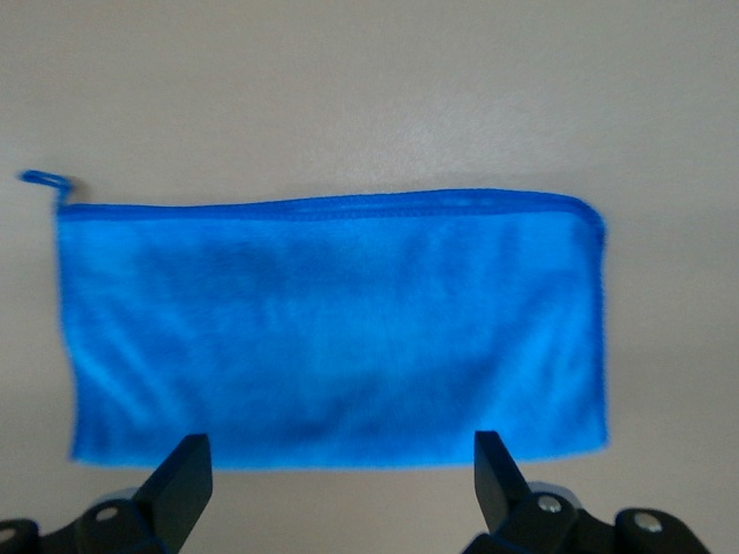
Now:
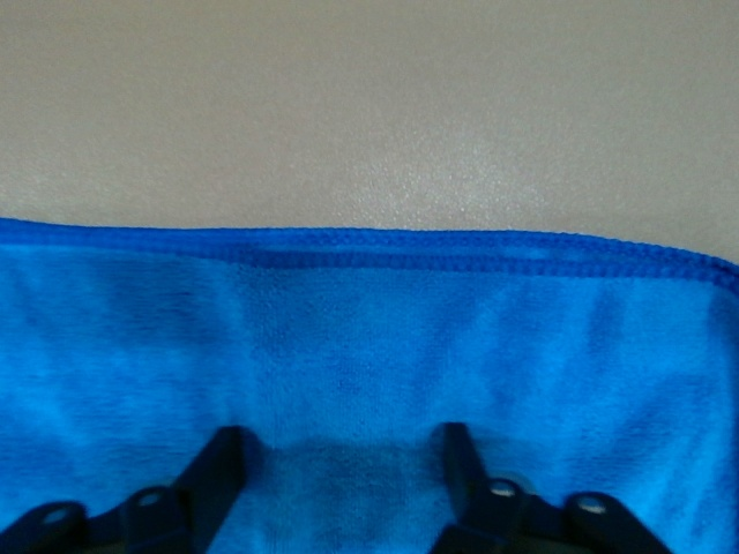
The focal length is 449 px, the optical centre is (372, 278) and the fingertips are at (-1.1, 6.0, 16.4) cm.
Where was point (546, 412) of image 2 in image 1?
[477, 299]
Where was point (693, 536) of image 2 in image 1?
[569, 369]
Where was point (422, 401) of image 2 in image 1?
[401, 297]
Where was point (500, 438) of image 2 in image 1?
[450, 317]
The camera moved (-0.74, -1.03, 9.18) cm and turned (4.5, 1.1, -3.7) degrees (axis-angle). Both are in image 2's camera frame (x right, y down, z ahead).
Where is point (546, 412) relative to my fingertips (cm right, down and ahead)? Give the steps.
In image 1: (477, 299)
Lens distortion: small
Corrected for the turn = (477, 299) rotated by (-4.5, -1.1, 3.7) degrees = (466, 341)
Disparity in x = 466 - 546 = -80 px
Pixels from centre = 466 - 372 = 94 px
Depth = (focal length × move right - pixels from centre × move ahead) / disparity = (449 × (-0.74) - 94 × 9.18) / (-80) = (-332.26 - 862.92) / (-80) = -1195.18 / (-80) = 14.9 cm
Right of the camera = (x - centre x) × depth / focal length = (546 - 372) × 14.9 / 449 = 5.8 cm
Down from the camera = (y - centre y) × depth / focal length = (412 - 278) × 14.9 / 449 = 4.4 cm
Offset = (right, down, depth) - fingertips = (5.8, 4.4, 14.9) - (-1.1, 6.0, 16.4) = (6.9, -1.6, -1.5) cm
Is that point where the fingertips would close? no
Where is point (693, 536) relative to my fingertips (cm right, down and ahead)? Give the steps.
In image 1: (569, 369)
Lens distortion: small
Corrected for the turn = (569, 369) rotated by (-4.5, -1.1, 3.7) degrees = (555, 418)
Disparity in x = 555 - 693 = -138 px
Pixels from centre = 555 - 372 = 183 px
Depth = (focal length × move right - pixels from centre × move ahead) / disparity = (449 × (-0.74) - 183 × 9.18) / (-138) = (-332.26 - 1679.94) / (-138) = -2012.2 / (-138) = 14.6 cm
Right of the camera ≈ 10.6 cm
Down from the camera ≈ 8.5 cm
Offset = (right, down, depth) - fingertips = (10.6, 8.5, 14.6) - (-1.1, 6.0, 16.4) = (11.7, 2.5, -1.8) cm
Is that point where the fingertips would close? no
